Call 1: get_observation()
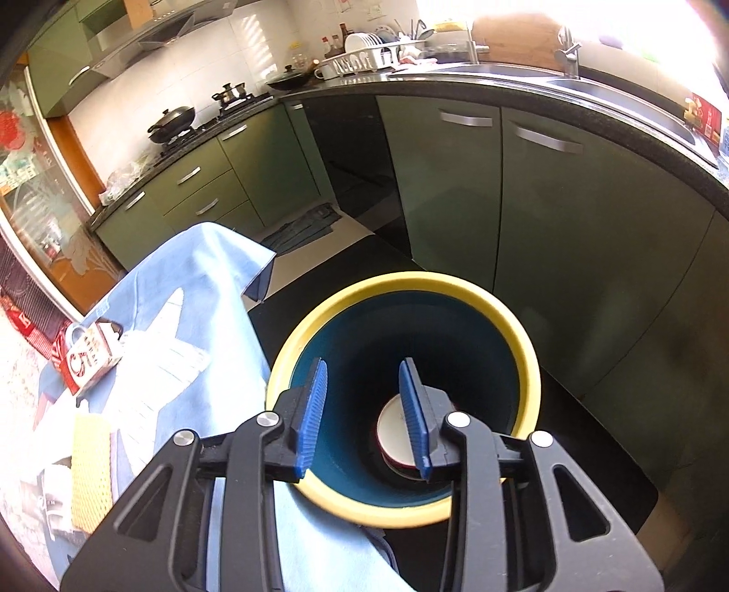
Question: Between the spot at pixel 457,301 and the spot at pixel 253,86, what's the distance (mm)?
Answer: About 2018 mm.

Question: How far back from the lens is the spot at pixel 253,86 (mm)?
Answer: About 1399 mm.

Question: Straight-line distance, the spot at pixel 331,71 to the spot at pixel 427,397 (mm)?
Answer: About 1527 mm.

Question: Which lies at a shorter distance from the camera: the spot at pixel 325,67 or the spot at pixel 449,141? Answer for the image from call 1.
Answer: The spot at pixel 449,141.

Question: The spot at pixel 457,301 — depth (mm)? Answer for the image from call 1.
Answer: About 256 mm.

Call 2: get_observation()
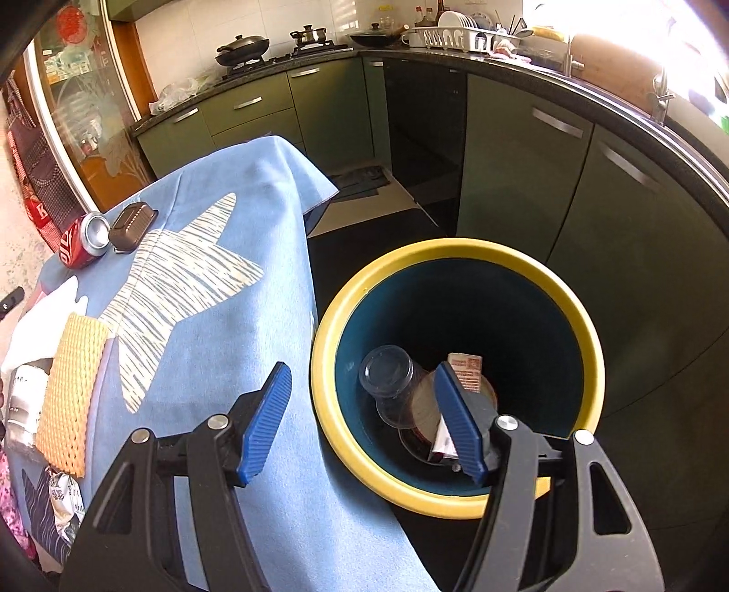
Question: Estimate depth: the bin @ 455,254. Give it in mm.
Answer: About 251 mm.

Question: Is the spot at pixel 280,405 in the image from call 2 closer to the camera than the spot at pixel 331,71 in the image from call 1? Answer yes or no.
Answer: Yes.

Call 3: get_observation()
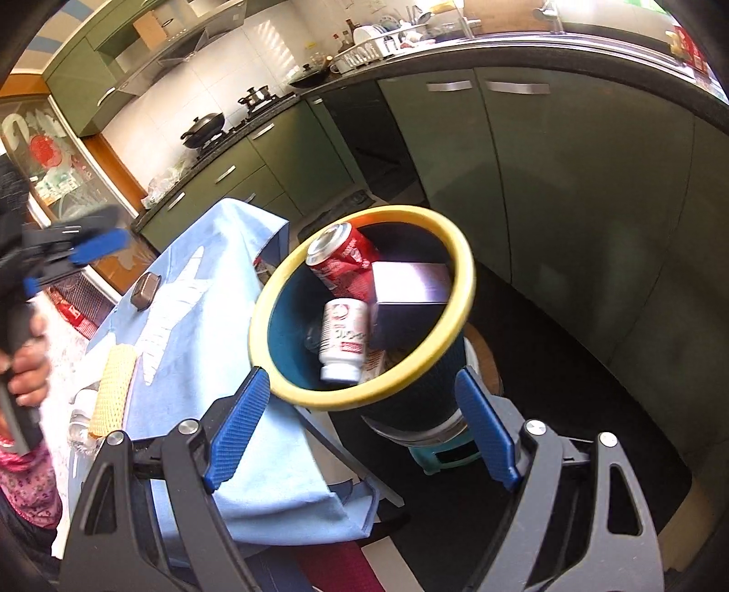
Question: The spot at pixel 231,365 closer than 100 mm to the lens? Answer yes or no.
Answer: No.

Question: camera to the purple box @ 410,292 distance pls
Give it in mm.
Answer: About 244 mm.

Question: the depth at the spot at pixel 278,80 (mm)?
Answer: About 1498 mm.

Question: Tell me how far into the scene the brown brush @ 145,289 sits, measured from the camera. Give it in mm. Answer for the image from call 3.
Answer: About 381 mm.

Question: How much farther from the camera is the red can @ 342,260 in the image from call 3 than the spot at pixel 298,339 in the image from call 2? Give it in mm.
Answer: 122 mm.

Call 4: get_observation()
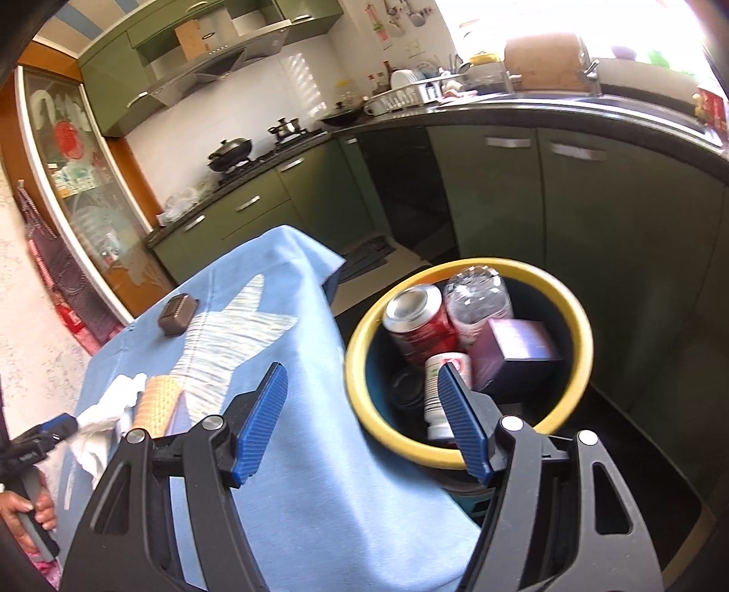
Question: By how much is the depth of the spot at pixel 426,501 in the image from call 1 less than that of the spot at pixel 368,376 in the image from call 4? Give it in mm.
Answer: 132 mm.

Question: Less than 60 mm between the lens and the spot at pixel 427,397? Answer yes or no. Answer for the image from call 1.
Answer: No.

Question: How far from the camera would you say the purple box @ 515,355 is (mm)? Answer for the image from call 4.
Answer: About 211 mm.

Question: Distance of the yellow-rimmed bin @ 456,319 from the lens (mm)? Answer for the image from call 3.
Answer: About 184 mm.

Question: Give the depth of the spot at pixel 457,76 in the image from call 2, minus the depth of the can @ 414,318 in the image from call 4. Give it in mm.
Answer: 296 mm.

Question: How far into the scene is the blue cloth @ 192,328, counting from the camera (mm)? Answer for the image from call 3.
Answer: About 249 mm.

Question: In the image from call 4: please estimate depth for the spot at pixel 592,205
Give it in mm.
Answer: About 372 mm.

